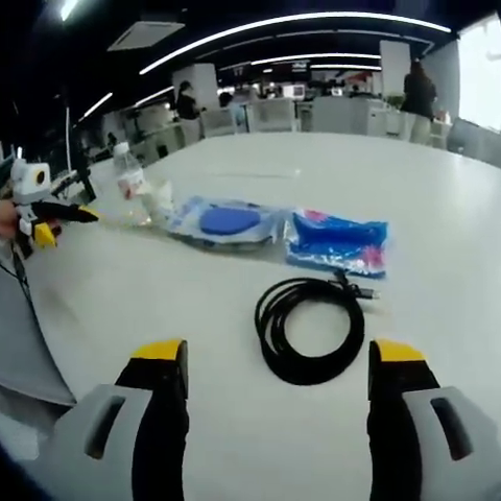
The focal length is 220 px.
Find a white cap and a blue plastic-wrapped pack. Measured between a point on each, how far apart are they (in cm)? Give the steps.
White cap: pixel (120, 148), depth ≈ 31.8 cm
Blue plastic-wrapped pack: pixel (321, 240), depth ≈ 28.9 cm
Offset across the image ≈ 39.6 cm
Depth offset = 31.8 − 28.9 = 2.9 cm
Straight-line distance = √(offset across the image² + depth offset²) = √(39.6² + 2.9²) = 39.7 cm
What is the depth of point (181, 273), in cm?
28.4
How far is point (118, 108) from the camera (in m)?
3.58
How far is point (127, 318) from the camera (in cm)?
22.6
